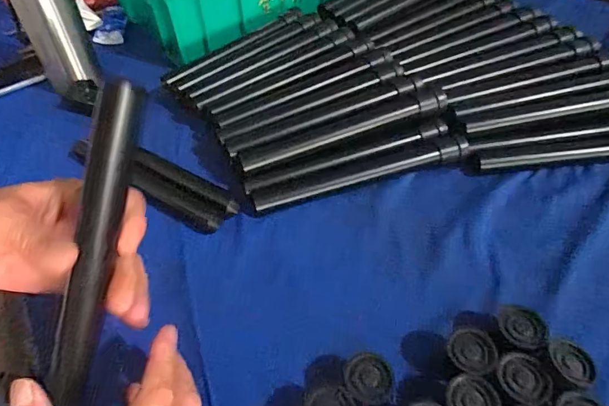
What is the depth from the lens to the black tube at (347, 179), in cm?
47.4
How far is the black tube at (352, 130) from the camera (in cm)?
48.5
